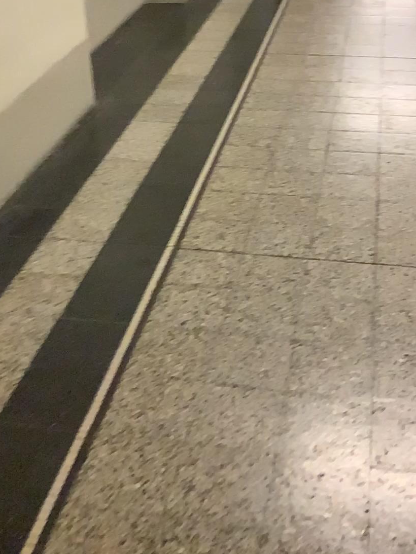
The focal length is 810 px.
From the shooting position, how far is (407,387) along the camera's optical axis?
196 centimetres

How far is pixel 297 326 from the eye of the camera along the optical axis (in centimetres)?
217

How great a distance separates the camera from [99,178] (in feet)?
9.64

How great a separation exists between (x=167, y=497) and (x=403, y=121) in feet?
7.15

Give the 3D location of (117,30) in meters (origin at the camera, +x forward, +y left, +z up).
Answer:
(4.69, 0.54, 1.47)

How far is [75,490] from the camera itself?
1.73m

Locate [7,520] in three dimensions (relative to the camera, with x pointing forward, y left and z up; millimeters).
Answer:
(1663, 393, -475)

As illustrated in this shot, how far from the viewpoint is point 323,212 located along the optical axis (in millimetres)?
2690

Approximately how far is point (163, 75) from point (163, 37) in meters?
0.68

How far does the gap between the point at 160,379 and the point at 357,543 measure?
0.64 m

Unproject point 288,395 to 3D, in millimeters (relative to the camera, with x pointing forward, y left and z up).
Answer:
(1943, -192, -276)

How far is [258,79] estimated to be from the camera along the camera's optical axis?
12.5 ft

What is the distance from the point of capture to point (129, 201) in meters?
2.79

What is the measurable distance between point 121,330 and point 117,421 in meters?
0.34

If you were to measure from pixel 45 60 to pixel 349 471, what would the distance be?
2.09m

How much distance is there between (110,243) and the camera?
8.39ft

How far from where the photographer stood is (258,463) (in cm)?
176
